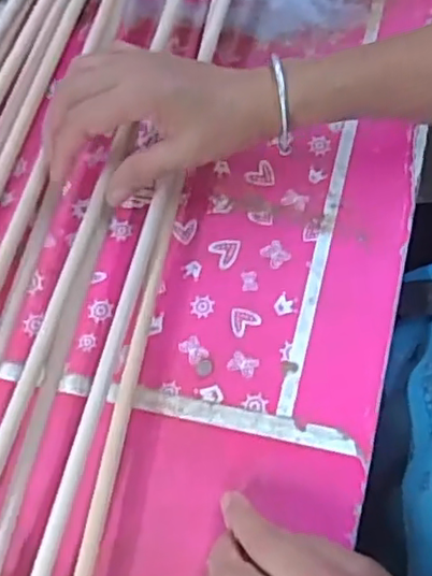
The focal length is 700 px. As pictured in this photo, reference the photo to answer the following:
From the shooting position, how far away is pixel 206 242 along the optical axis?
0.50 m

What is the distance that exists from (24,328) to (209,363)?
0.415ft

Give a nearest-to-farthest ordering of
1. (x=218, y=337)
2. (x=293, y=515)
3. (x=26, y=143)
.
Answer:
(x=293, y=515), (x=218, y=337), (x=26, y=143)

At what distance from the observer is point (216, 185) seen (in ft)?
1.67

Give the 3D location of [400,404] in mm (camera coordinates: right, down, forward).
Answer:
(129, 81, 476)

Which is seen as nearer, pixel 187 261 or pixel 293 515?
pixel 293 515

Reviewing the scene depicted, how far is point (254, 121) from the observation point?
0.45 meters

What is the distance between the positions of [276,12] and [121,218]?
8.49 inches

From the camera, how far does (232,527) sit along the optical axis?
40.1 cm

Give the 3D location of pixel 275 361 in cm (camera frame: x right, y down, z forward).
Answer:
(4.0, 4.8, 45.8)

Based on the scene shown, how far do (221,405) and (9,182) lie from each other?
9.10 inches

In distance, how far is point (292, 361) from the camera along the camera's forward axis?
0.46m

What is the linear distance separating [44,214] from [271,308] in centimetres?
17.2

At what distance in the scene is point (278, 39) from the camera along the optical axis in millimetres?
546

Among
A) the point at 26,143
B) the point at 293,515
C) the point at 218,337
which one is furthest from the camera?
the point at 26,143

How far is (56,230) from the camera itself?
0.51 metres

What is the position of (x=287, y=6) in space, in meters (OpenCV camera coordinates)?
(0.059, -0.232, 0.558)

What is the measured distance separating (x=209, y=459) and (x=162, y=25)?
33.7 centimetres

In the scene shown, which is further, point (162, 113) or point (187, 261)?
point (187, 261)

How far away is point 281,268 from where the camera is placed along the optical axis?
0.48 m

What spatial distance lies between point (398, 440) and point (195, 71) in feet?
0.92

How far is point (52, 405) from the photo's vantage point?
1.538 ft

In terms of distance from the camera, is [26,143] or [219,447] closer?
[219,447]
